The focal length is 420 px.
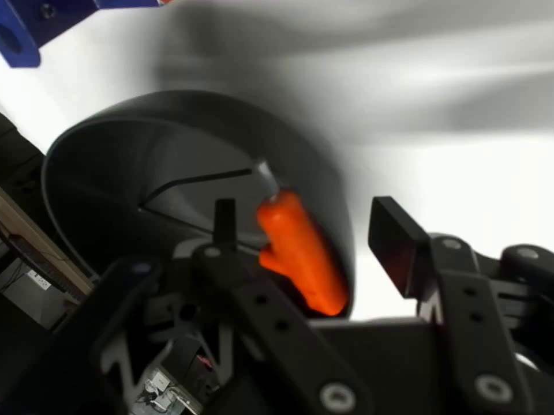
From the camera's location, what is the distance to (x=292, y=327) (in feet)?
0.271

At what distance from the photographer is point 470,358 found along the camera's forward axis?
0.076 meters

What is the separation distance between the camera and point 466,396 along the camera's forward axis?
0.069 meters

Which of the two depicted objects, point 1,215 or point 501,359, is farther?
point 1,215

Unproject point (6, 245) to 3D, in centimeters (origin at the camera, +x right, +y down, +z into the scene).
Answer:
(-63.5, 8.9, 95.9)

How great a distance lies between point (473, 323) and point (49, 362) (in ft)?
0.270

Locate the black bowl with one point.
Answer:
(90,172)

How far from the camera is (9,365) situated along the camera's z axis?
3.341 feet

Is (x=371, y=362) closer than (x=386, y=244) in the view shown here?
Yes

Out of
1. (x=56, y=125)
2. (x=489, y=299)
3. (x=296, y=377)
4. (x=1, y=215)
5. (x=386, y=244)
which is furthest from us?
(x=1, y=215)

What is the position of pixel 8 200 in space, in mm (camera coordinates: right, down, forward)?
(-533, -13, 814)

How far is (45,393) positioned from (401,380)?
0.210 feet

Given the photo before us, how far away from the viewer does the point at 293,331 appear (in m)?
0.082

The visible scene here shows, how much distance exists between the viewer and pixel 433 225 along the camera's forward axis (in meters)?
0.205

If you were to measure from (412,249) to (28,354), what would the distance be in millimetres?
1192

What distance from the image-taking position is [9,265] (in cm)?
97.5

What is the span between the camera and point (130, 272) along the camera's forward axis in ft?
0.351

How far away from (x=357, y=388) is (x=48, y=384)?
5.4 cm
